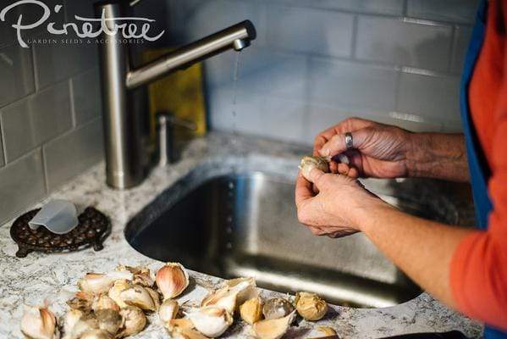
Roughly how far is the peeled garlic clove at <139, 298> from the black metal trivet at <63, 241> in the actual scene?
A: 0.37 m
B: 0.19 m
B
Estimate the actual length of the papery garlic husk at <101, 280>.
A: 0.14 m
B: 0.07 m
B
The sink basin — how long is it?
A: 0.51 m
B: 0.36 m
A
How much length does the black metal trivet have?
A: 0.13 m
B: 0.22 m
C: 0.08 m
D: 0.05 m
A
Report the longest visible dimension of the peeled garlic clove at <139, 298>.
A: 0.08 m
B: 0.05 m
B
